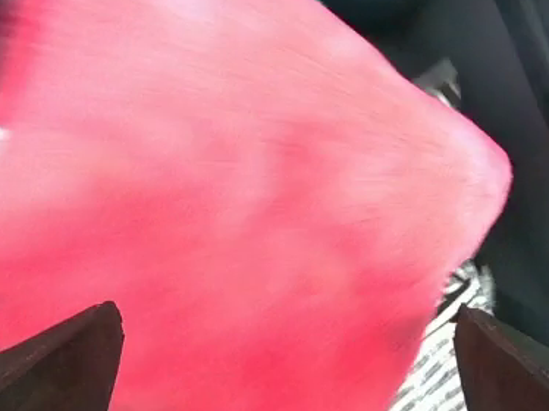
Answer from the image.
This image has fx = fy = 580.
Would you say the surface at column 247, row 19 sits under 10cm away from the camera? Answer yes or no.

No

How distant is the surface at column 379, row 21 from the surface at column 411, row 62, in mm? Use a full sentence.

The distance separating the surface at column 411, row 62 and the surface at column 379, row 21 is roughly 19mm.

